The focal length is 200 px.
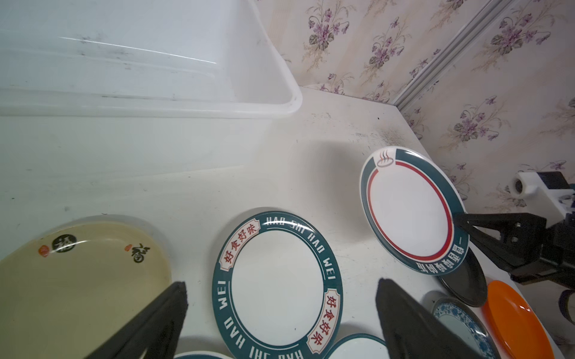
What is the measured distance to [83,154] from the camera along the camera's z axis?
0.647 ft

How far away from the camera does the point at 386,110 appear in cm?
68.0

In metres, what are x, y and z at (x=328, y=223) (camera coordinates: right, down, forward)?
(0.079, 0.077, 0.357)

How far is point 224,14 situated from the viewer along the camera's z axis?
0.382 metres

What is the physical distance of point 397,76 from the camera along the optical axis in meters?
0.684

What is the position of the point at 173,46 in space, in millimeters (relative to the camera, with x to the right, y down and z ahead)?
(-215, -238, 393)

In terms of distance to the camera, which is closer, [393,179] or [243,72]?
[393,179]

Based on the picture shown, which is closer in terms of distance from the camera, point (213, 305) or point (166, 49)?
point (213, 305)

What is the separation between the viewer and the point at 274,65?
0.935 feet

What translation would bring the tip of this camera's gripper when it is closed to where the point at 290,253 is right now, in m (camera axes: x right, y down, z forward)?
(0.009, 0.056, 0.203)

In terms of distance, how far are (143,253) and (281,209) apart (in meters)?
0.191

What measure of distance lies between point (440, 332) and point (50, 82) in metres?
0.484

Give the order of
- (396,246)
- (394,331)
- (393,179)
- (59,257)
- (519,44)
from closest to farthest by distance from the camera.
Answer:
1. (394,331)
2. (59,257)
3. (396,246)
4. (393,179)
5. (519,44)

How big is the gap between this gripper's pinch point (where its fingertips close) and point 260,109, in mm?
170

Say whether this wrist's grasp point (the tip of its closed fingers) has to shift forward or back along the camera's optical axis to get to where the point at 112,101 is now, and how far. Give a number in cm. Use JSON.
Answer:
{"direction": "forward", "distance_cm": 5.9}

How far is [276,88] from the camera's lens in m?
0.283

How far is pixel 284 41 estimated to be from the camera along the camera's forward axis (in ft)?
1.617

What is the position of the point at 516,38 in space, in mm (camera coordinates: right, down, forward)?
(607, -340, 525)

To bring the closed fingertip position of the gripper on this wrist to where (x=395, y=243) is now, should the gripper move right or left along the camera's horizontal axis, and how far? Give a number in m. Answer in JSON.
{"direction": "right", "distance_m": 0.148}

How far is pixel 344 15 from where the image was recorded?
49.0 cm

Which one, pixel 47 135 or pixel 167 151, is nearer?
pixel 47 135

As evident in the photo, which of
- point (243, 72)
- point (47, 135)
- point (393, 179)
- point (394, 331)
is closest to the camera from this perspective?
point (394, 331)

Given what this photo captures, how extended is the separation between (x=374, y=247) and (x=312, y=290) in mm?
155

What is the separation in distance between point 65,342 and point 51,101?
19.4 centimetres

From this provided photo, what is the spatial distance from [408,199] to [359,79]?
18.78 inches

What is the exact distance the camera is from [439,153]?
689mm

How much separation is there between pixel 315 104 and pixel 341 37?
179 mm
